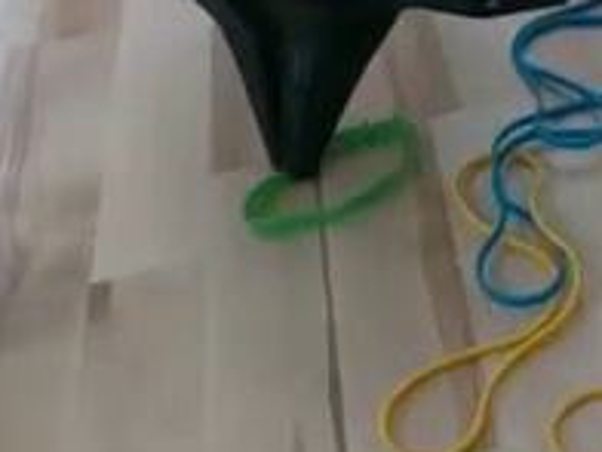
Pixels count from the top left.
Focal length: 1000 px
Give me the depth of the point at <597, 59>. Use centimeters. 38.1 cm
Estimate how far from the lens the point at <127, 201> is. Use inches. 16.0 in
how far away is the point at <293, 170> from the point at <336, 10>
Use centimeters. 6.3 cm
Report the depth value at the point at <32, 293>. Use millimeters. 383 mm
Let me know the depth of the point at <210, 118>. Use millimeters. 429 mm
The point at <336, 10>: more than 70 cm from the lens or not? No
